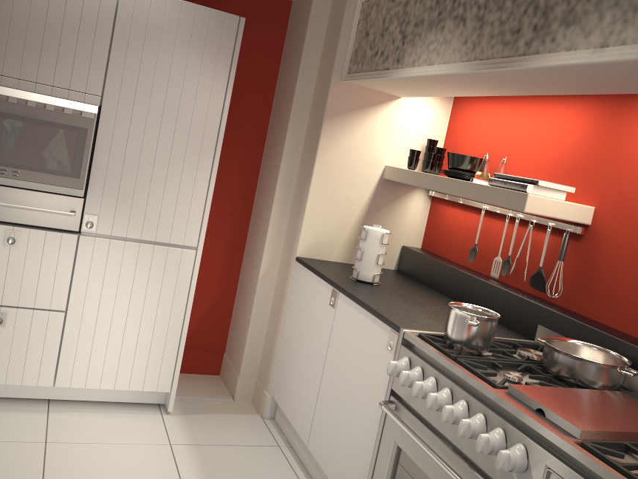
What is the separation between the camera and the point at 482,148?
3.72 meters

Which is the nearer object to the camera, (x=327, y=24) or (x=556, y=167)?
(x=556, y=167)

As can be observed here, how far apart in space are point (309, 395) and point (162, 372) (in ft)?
2.87

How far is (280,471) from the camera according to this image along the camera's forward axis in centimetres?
342

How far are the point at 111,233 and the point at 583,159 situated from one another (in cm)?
239

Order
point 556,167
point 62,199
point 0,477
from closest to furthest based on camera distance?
point 0,477, point 556,167, point 62,199

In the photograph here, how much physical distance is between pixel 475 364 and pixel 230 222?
8.14 ft

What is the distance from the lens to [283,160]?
4051 millimetres

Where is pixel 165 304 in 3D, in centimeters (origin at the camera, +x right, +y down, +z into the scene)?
(-85, 36, 366)

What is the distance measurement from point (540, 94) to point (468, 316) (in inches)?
40.4

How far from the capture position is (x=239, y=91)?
4304 millimetres

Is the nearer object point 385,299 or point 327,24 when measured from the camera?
point 385,299

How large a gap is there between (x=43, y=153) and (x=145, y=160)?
1.61 feet

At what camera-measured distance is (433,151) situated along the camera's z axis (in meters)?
3.97

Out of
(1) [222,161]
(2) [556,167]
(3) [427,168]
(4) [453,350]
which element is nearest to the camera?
(4) [453,350]

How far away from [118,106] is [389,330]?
1.81m

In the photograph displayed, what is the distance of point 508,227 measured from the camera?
135 inches

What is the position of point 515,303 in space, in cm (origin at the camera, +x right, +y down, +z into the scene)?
(92, 30, 308)

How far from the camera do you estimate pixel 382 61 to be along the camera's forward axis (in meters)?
3.35

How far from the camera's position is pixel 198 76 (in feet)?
11.4

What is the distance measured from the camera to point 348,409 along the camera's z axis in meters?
3.02

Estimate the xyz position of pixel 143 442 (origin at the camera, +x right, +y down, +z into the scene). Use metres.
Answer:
(-0.91, 1.05, 3.43)

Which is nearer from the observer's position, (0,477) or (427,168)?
(0,477)
